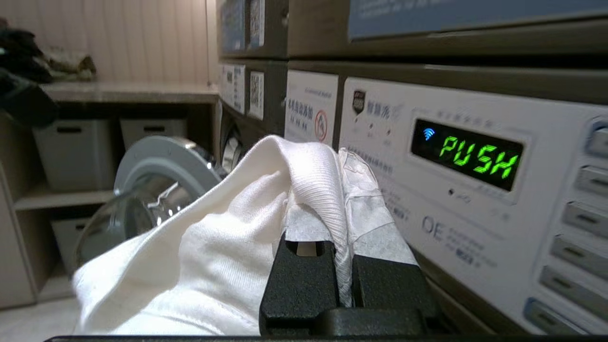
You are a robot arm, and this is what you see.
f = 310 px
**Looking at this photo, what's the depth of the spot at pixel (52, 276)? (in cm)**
In this image, the depth of the spot at pixel (52, 276) is roughly 136.2 centimeters.

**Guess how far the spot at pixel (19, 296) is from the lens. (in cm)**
In camera coordinates, the spot at pixel (19, 296) has a depth of 122.7 centimeters.

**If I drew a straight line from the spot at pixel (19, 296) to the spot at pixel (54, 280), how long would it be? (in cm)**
The segment joining the spot at pixel (19, 296) and the spot at pixel (54, 280) has a length of 12.9 centimeters.

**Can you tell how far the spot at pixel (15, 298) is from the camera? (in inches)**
Looking through the camera, the spot at pixel (15, 298) is about 48.6 inches away.

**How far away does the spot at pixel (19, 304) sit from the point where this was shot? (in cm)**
The spot at pixel (19, 304) lies at roughly 124.4 centimeters from the camera.

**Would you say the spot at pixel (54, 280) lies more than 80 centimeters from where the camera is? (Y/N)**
Y

